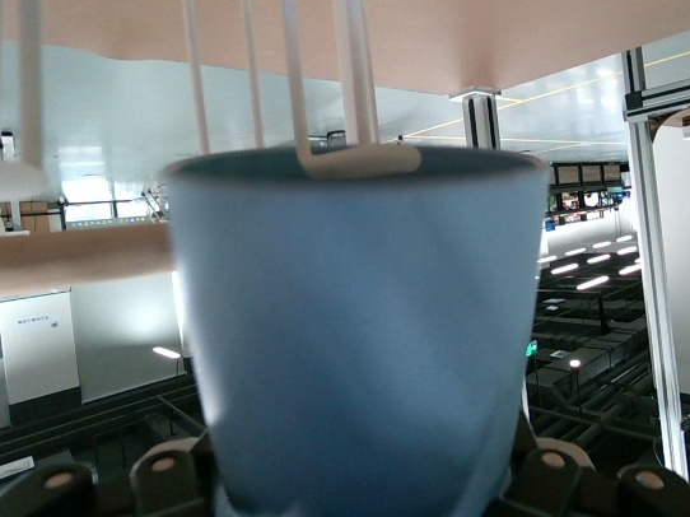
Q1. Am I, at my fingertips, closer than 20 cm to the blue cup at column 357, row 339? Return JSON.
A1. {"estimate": true}

